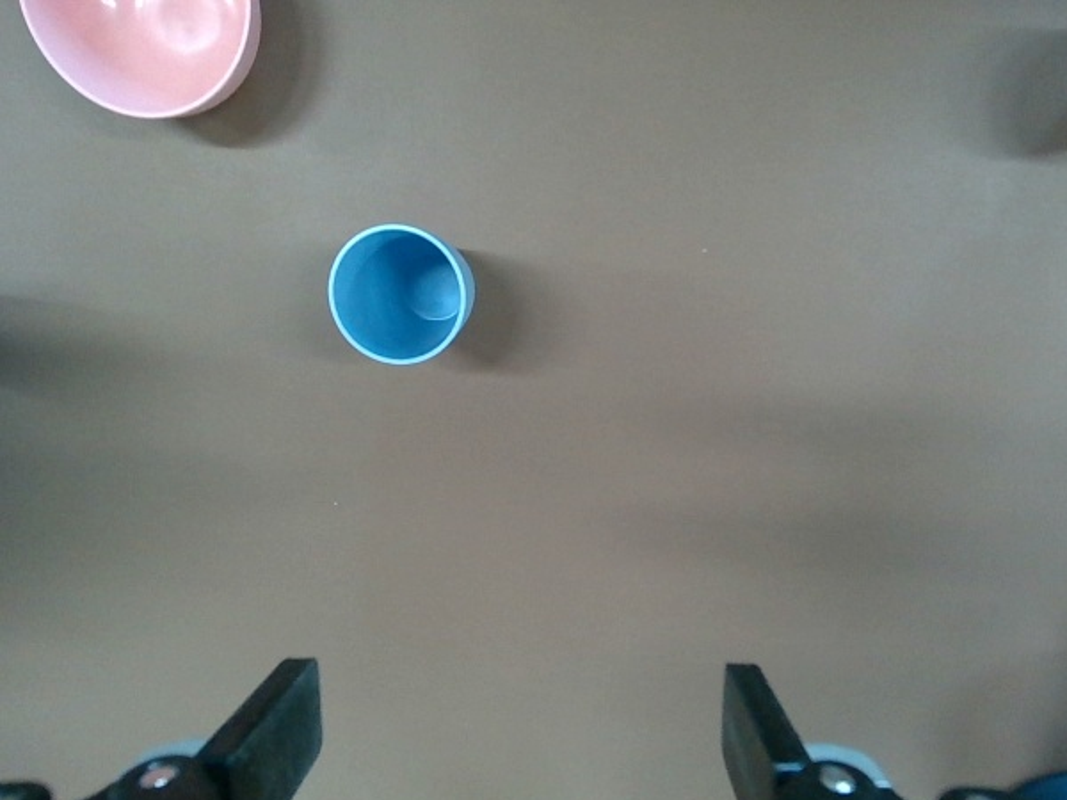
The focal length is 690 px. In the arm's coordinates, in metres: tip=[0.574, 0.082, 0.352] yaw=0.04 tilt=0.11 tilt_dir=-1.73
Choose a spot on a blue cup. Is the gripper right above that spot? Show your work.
Blue cup: pixel (401, 285)
Spot straight below the gripper: (564, 403)
Error right in the picture ~ -0.114 m
Error up in the picture ~ 0.088 m
Picture right, in the arm's axes = (cos(yaw), sin(yaw)) = (cos(0.04), sin(0.04)) = (0.999, 0.040)
Picture up, in the arm's axes = (-sin(yaw), cos(yaw)) = (-0.040, 0.999)
Move = error right * picture right + error up * picture up = -0.114 * (0.999, 0.040) + 0.088 * (-0.040, 0.999) = (-0.117, 0.083) m
New position = tip + move = (0.574, 0.082) + (-0.117, 0.083) = (0.457, 0.165) m
Distance to move = sqrt((-0.117)**2 + 0.083**2) = 0.143 m
Lined up (within 0.02 m)? 0.143 >= 0.02, so no
